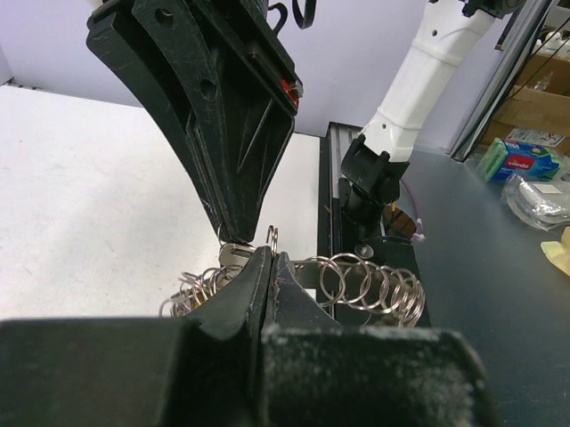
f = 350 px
Please compute the straight-line distance between the surface at (244, 13) and the surface at (303, 188). Answer in millimetres. Format: JSON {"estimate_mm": 486}
Looking at this photo, what's the depth of the surface at (128, 57)? Answer in millimetres. Format: JSON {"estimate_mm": 157}
The surface at (477, 34) vs the surface at (528, 68): is the first one nearer the camera? Format: JSON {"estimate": true}
is the camera less than 70mm away from the surface at (244, 13)
Format: JSON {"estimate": false}
Find the depth of the surface at (16, 110). Answer in millimetres. Format: JSON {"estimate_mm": 686}
Along the viewing direction, how far away is the surface at (313, 37)? Answer in millimetres. Format: JSON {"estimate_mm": 685}
How far apart, point to point, are the surface at (313, 37) and the surface at (128, 57)? Answer in millimetres. Format: JSON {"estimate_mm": 613}
How far is the surface at (303, 188) from me, looking through this camera? Answer in millimetres. Format: JSON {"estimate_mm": 647}
